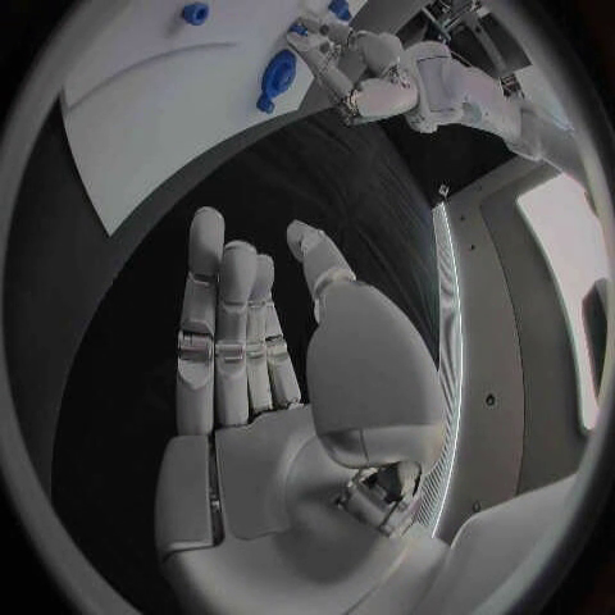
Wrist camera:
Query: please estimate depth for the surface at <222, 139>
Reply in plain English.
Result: Roughly 18.2 centimeters.
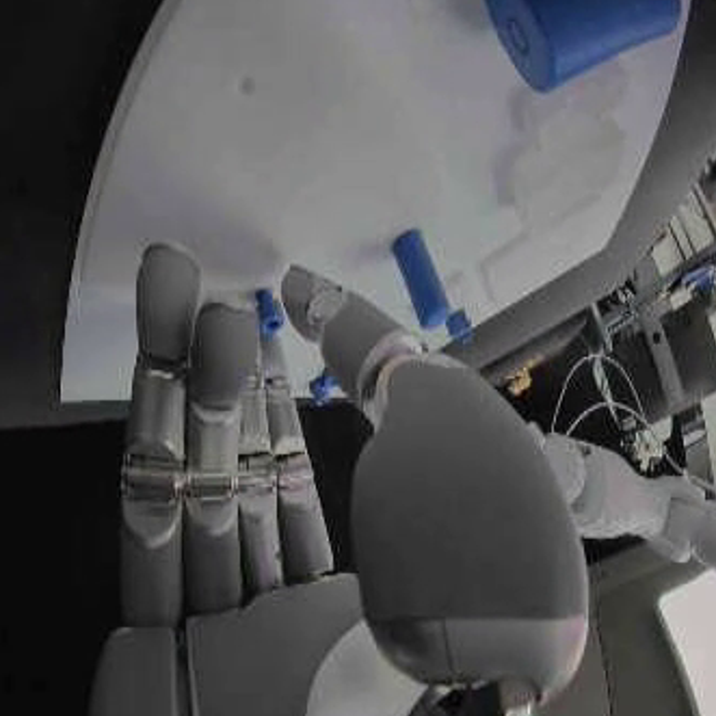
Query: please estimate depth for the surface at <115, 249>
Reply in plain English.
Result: Roughly 8.2 centimeters.
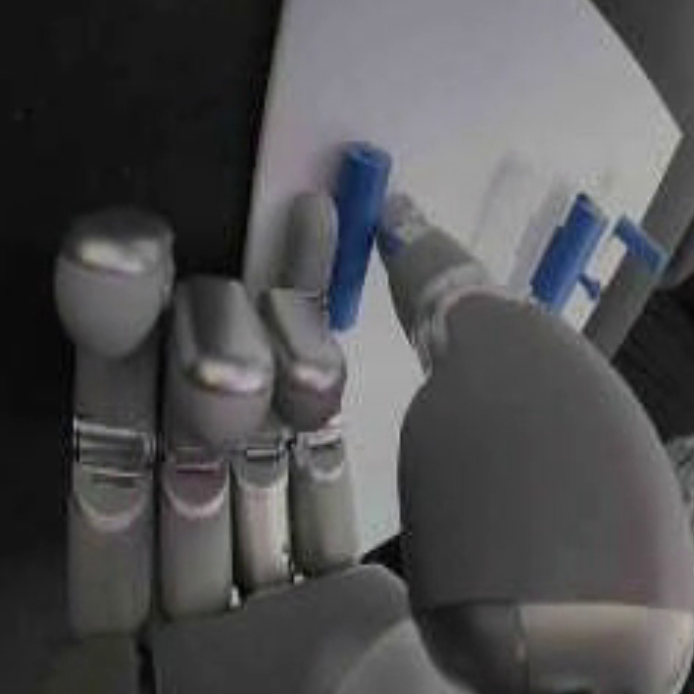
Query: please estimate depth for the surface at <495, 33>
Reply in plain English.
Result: Roughly 11.8 centimeters.
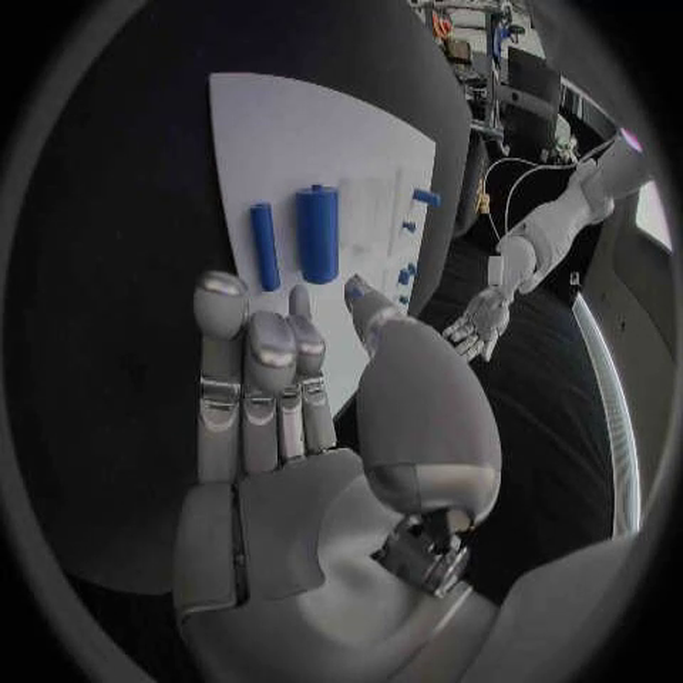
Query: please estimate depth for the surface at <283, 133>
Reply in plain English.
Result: Roughly 10.3 centimeters.
